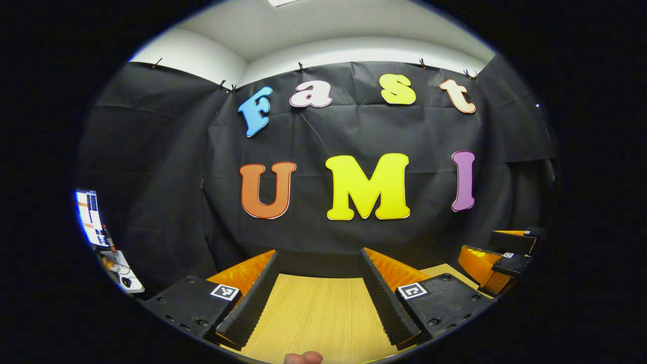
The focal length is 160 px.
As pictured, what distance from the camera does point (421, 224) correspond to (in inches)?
15.82

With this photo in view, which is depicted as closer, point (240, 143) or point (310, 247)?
point (310, 247)

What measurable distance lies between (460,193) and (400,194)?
0.23 m

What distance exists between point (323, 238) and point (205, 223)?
0.47m

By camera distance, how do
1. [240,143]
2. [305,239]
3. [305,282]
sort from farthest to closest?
[240,143]
[305,239]
[305,282]

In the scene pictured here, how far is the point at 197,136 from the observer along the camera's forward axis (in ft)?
1.76

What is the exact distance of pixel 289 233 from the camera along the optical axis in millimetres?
458

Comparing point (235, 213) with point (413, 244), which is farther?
point (235, 213)

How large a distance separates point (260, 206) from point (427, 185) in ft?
1.73

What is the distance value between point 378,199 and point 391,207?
0.153 feet

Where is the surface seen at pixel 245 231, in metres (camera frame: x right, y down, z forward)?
(-0.254, 0.171, 0.479)

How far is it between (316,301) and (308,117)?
0.62 meters

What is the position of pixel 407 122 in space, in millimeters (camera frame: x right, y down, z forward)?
(281, -238, 443)

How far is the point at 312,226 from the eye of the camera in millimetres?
452

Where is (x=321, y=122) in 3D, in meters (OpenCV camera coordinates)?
(-0.001, -0.243, 0.501)

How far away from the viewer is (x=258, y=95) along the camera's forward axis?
1.859 ft

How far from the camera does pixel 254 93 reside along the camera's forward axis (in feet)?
1.89

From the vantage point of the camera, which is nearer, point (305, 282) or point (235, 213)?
point (305, 282)

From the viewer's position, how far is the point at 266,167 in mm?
507

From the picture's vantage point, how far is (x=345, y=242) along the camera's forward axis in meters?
0.43

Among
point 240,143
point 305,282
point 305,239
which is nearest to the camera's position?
point 305,282

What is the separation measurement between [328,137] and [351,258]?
0.43 m

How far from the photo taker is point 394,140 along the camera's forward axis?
44.7 centimetres
